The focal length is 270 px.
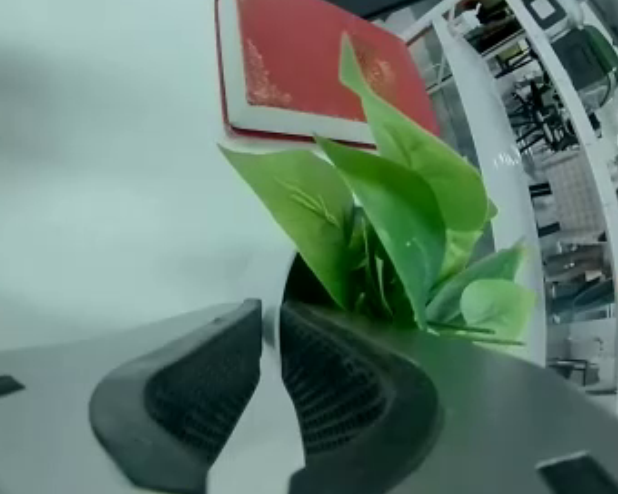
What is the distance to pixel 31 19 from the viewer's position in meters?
0.098

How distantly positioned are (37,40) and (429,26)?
1.738 metres

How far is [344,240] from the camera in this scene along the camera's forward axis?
0.126 meters

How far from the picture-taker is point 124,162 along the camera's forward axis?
15.5cm

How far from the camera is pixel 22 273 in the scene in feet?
0.381

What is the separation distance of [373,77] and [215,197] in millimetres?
209

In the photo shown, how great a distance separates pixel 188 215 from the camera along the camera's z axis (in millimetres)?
182

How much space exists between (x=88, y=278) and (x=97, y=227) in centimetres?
3.3

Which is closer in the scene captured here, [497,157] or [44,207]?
[44,207]

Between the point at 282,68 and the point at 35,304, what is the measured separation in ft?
0.778

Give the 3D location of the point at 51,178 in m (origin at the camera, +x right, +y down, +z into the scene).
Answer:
(-0.162, -0.033, 0.126)

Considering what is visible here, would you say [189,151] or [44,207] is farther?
[189,151]

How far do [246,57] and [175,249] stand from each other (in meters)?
0.149

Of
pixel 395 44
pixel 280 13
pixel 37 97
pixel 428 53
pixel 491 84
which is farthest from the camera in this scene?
pixel 428 53

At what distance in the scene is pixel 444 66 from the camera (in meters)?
1.603

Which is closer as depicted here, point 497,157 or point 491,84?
point 497,157

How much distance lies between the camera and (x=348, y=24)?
0.246m

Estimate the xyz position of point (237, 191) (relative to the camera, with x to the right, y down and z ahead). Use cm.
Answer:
(-5.6, -4.2, 20.6)

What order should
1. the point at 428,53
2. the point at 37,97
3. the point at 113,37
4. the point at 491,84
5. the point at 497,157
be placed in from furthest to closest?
1. the point at 428,53
2. the point at 491,84
3. the point at 497,157
4. the point at 113,37
5. the point at 37,97

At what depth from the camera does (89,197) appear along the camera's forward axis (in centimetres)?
14.2

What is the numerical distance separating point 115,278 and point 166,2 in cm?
25.3

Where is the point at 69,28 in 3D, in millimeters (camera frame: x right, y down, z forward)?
(-190, -162, 120)

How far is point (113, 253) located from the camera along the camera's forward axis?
0.495 feet
